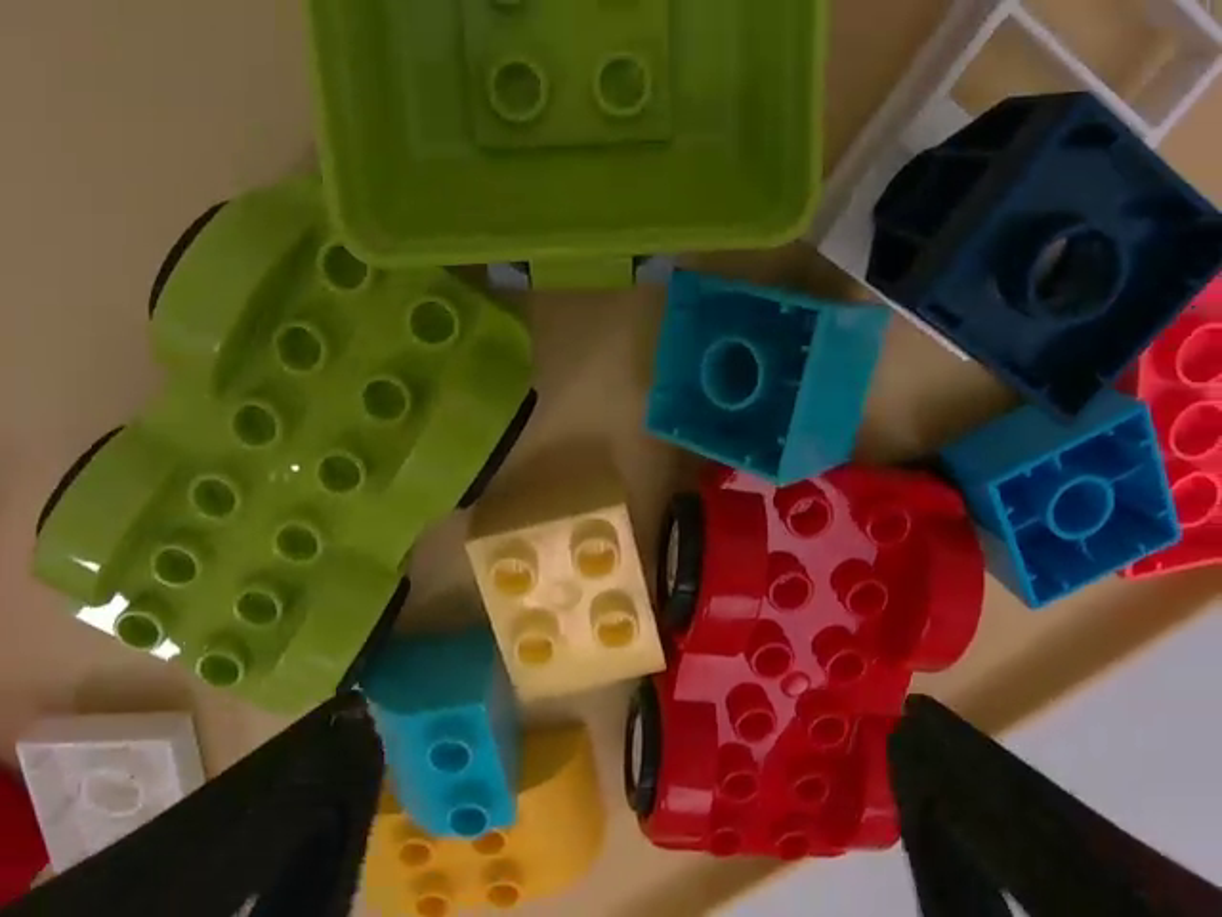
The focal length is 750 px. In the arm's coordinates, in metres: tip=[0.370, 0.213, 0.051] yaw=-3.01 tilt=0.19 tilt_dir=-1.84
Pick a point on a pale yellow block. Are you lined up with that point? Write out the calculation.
Pale yellow block: pixel (569, 639)
Going straight down, the gripper lands at: (609, 567)
Offset right in the image ≈ -0.008 m
Offset up in the image ≈ -0.016 m
Image right, in the arm's axes = (cos(yaw), sin(yaw)) = (cos(-3.01), sin(-3.01)) = (-0.991, -0.131)
Image up, in the arm's axes = (-sin(yaw), cos(yaw)) = (0.131, -0.991)
Move = offset right × image right + offset up × image up = -0.008 × (-0.991, -0.131) + (-0.016) × (0.131, -0.991) = (0.006, 0.017) m
Goal = tip + move = (0.370, 0.213) + (0.006, 0.017) = (0.376, 0.230) m
Distance to move = √(0.006² + 0.017²) = 0.018 m
Lined up (within 0.02 m)? 0.018 < 0.02, so yes
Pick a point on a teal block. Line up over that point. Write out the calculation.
Teal block: pixel (445, 744)
Going straight down, the gripper lands at: (609, 567)
Offset right in the image ≈ -0.034 m
Offset up in the image ≈ -0.035 m
Image right, in the arm's axes = (cos(yaw), sin(yaw)) = (cos(-3.01), sin(-3.01)) = (-0.991, -0.131)
Image up, in the arm's axes = (-sin(yaw), cos(yaw)) = (0.131, -0.991)
Move = offset right × image right + offset up × image up = -0.034 × (-0.991, -0.131) + (-0.035) × (0.131, -0.991) = (0.029, 0.039) m
Goal = tip + move = (0.370, 0.213) + (0.029, 0.039) = (0.399, 0.252) m
Distance to move = √(0.029² + 0.039²) = 0.049 m
Already lined up (within 0.02 m)? 0.049 ≥ 0.02, so no
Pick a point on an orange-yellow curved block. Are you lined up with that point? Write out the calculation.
Orange-yellow curved block: pixel (543, 812)
Going straight down, the gripper lands at: (609, 567)
Offset right in the image ≈ -0.016 m
Offset up in the image ≈ -0.066 m
Image right, in the arm's axes = (cos(yaw), sin(yaw)) = (cos(-3.01), sin(-3.01)) = (-0.991, -0.131)
Image up, in the arm's axes = (-sin(yaw), cos(yaw)) = (0.131, -0.991)
Move = offset right × image right + offset up × image up = -0.016 × (-0.991, -0.131) + (-0.066) × (0.131, -0.991) = (0.007, 0.068) m
Goal = tip + move = (0.370, 0.213) + (0.007, 0.068) = (0.377, 0.281) m
Distance to move = √(0.007² + 0.068²) = 0.068 m
Lined up (within 0.02 m)? 0.068 ≥ 0.02, so no
